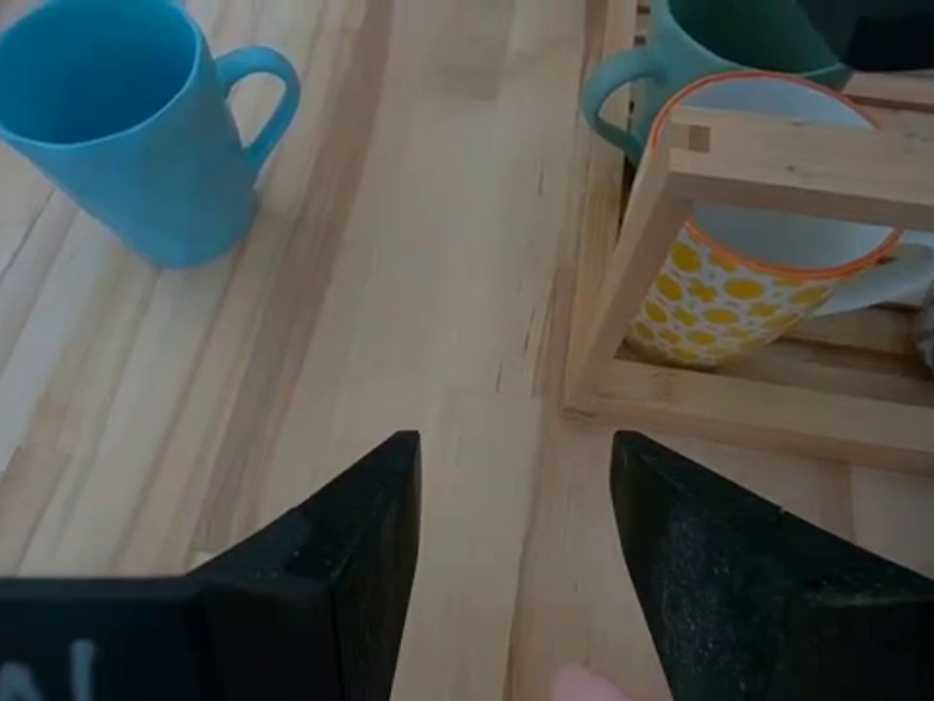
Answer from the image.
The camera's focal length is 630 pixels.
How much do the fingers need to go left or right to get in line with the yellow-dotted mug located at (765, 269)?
3.1 in to the right or so.
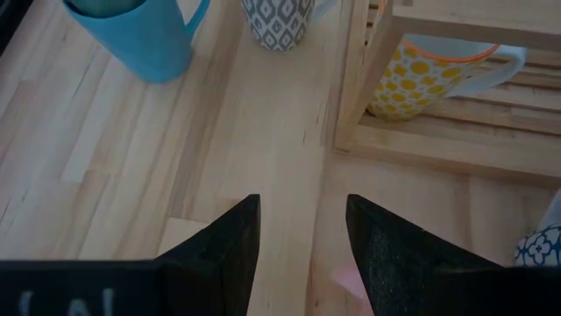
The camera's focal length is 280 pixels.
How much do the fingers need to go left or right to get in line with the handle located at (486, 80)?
5.9 in to the right or so.
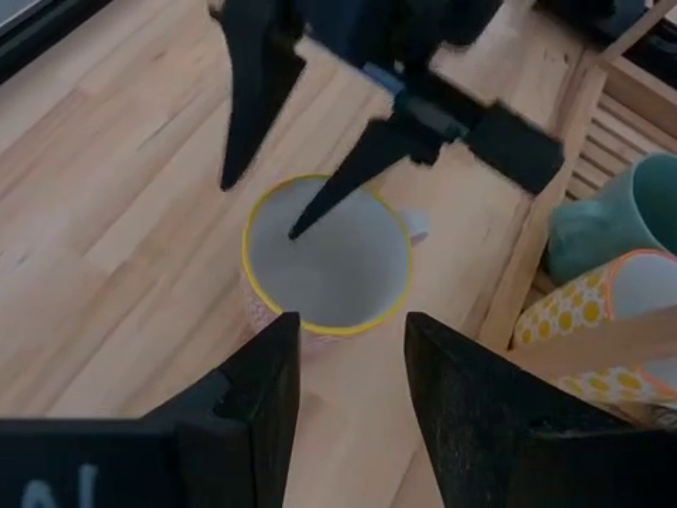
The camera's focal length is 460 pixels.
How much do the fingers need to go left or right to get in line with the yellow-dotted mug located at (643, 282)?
7.3 in to the right or so.
